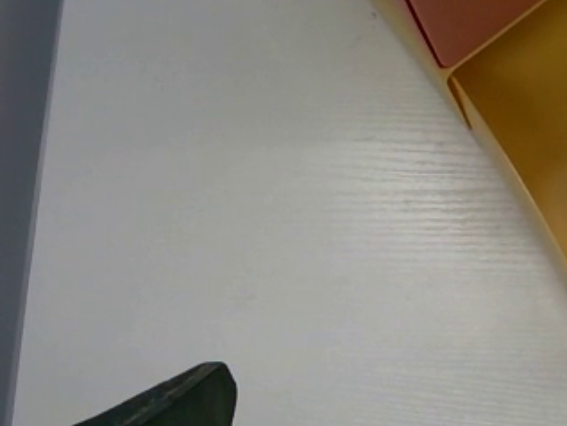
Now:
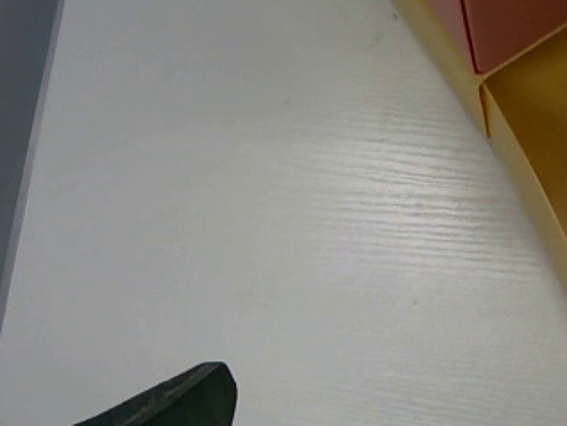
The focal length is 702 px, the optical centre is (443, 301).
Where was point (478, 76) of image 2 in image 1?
[444, 70]
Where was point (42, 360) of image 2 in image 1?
[58, 374]
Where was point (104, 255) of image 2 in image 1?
[110, 269]
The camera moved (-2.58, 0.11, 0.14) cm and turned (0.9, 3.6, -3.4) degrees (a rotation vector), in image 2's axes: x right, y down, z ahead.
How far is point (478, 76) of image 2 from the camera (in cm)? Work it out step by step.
In image 1: (444, 70)
Lens distortion: small
With the camera's turn undone = (444, 70) rotated by (-0.9, -3.6, 3.4) degrees = (413, 81)
Shift in x = 413 - 478 = -65 px
Pixels from centre = 413 - 443 = -30 px
Depth = (focal length * move right - pixels from centre * move ahead) / shift = (702 * (-2.58) - (-30) * 0.14) / (-65) = (-1811.16 - (-4.2)) / (-65) = -1806.96 / (-65) = 27.8 cm
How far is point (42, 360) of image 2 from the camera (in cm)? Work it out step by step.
In image 1: (58, 374)
Lens distortion: small
With the camera's turn undone = (58, 374) rotated by (-0.9, -3.6, 3.4) degrees = (-6, 363)
Shift in x = -6 - 42 = -48 px
Pixels from centre = -6 - 443 = -449 px
Depth = (focal length * move right - pixels from centre * move ahead) / shift = (702 * (-2.58) - (-449) * 0.14) / (-48) = (-1811.16 - (-62.86)) / (-48) = -1748.3 / (-48) = 36.4 cm
